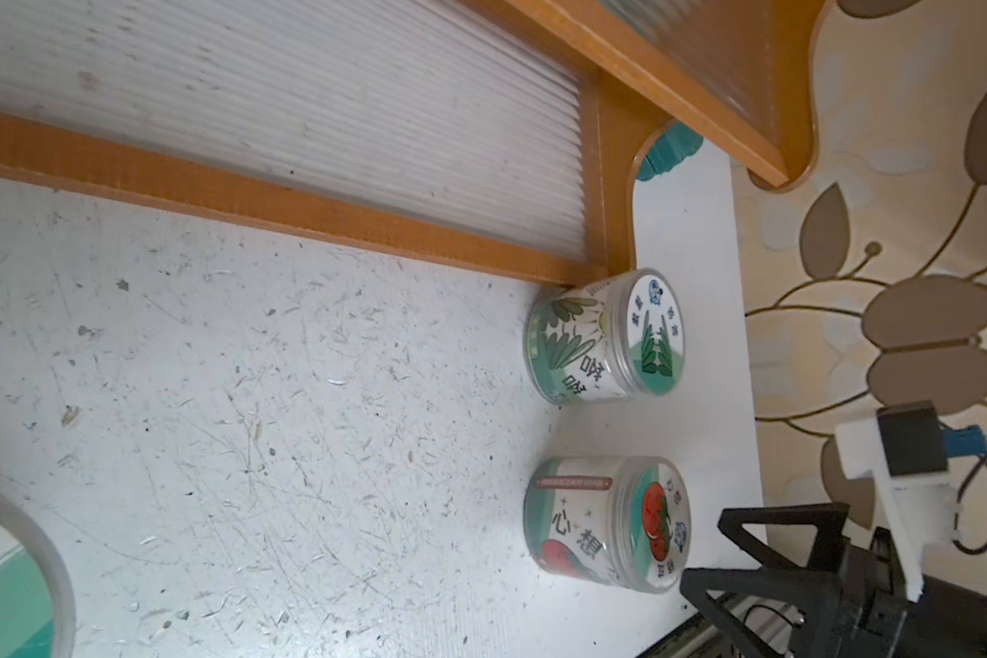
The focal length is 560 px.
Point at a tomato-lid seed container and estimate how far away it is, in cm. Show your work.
Location: (606, 506)
Endpoints: (524, 524), (690, 524)
Apparent size = 690 − 524 = 166 px
Real size ≈ 11.1 cm
Distance from the camera = focal length × real size ÷ apparent size = 560 × 11.1 ÷ 166 = 37.4 cm
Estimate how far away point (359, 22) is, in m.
0.333
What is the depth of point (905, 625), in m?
0.291
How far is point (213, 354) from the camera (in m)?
0.264
